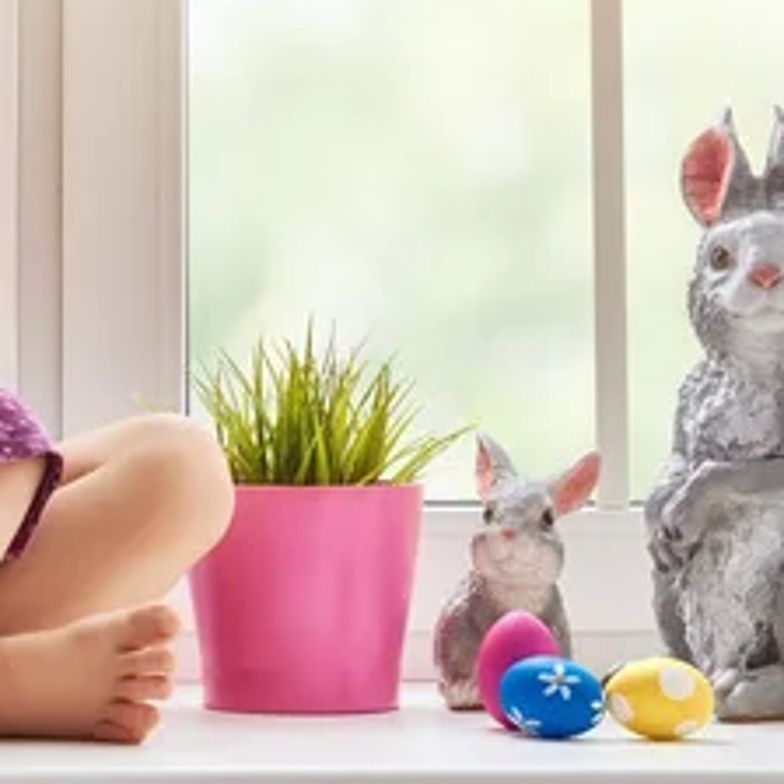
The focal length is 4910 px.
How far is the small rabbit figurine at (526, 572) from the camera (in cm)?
274.9
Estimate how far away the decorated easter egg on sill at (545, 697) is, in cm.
261.6
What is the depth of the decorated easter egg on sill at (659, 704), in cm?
260.4
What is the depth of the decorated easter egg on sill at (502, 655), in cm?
269.9
